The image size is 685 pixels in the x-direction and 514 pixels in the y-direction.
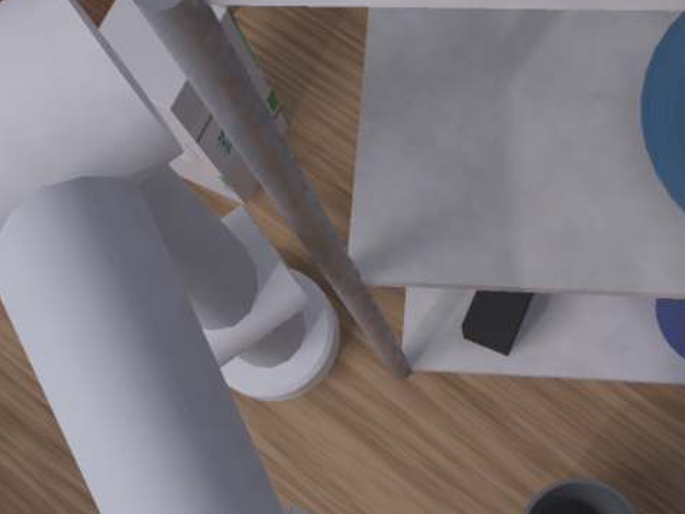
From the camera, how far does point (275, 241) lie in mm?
800

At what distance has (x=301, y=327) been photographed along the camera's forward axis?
0.727m

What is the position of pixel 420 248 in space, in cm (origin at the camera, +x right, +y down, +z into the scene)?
(3.8, -0.4, 48.3)

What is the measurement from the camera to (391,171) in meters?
0.496

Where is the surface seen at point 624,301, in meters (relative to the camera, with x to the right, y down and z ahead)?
(0.212, 0.034, 0.731)

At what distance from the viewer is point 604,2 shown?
0.214 meters

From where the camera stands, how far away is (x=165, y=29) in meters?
0.230

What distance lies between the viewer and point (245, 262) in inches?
22.26

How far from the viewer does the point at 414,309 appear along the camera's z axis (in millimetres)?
755

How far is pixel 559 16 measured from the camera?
50.4 cm

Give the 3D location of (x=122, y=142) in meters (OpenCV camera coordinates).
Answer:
(-0.072, -0.038, 0.331)

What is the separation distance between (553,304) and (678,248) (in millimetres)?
279

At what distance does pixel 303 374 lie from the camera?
0.732 metres
